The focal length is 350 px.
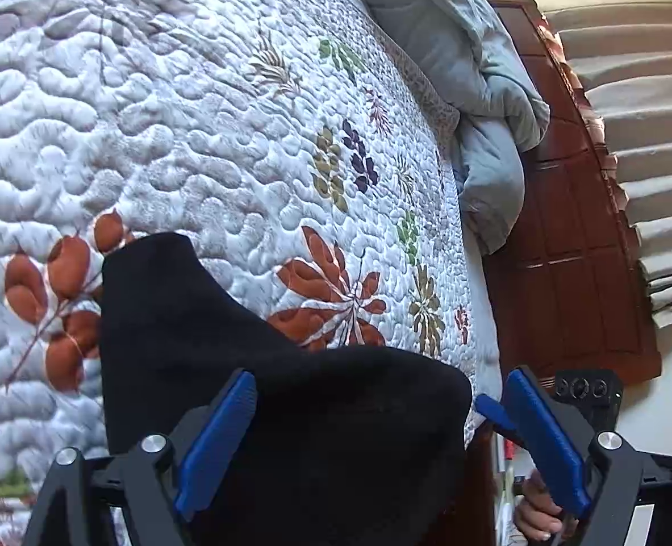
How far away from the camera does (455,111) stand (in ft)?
2.399

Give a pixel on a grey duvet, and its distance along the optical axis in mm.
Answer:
(439, 35), 612 mm

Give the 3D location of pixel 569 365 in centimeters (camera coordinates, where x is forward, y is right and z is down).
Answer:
(89.7, 73.0, 29.8)

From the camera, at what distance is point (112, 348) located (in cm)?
13.0

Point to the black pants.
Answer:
(269, 387)

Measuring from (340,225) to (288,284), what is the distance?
0.100 meters

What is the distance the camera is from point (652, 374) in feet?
2.532

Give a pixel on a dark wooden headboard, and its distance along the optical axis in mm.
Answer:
[570, 228], 969 mm

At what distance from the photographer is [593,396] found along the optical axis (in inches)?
10.60

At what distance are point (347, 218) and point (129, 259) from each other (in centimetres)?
22.6

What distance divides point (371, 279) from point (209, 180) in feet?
0.647

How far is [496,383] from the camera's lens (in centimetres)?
87.9

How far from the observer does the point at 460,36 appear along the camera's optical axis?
0.620 metres

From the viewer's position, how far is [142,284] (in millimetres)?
143

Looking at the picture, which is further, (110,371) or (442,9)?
(442,9)

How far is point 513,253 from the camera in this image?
1029 millimetres

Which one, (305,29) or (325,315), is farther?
(305,29)

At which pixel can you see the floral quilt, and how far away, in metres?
(155, 115), 0.169 metres

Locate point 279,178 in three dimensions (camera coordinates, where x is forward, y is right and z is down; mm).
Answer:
(256, -44, -71)

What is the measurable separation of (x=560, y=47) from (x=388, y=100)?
1.236 meters

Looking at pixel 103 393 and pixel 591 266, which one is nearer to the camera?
pixel 103 393
